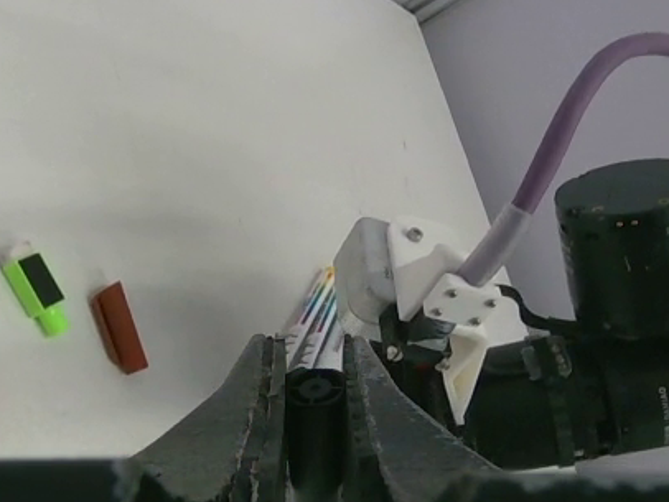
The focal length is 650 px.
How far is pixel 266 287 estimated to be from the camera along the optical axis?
0.39 metres

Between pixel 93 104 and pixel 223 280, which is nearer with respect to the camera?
pixel 93 104

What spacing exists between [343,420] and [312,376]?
1.1 centimetres

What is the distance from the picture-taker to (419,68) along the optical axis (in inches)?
29.84

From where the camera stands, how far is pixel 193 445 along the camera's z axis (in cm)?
8.2

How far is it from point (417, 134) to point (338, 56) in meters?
0.13

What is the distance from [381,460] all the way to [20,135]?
0.27 metres

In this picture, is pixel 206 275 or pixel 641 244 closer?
pixel 641 244

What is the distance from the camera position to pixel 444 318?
0.20 metres

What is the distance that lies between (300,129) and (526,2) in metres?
0.44

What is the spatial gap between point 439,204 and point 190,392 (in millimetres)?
405

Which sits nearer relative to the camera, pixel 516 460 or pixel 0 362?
pixel 0 362

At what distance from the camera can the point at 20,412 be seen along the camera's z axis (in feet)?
0.80

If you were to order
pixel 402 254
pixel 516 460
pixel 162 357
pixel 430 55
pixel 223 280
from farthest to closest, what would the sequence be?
pixel 430 55 → pixel 223 280 → pixel 162 357 → pixel 516 460 → pixel 402 254

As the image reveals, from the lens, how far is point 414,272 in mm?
213

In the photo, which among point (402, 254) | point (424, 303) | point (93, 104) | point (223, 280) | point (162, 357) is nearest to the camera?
point (424, 303)

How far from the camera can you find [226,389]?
105 millimetres

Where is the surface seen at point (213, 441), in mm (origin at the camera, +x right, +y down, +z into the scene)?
(-16, 25, 83)

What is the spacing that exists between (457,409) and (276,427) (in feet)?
0.54

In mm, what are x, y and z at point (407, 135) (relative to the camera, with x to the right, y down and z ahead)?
(73, -116, 658)

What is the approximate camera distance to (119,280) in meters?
0.29

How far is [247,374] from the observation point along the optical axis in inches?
4.44

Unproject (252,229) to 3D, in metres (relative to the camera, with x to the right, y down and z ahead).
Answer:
(-0.051, -0.013, 0.401)
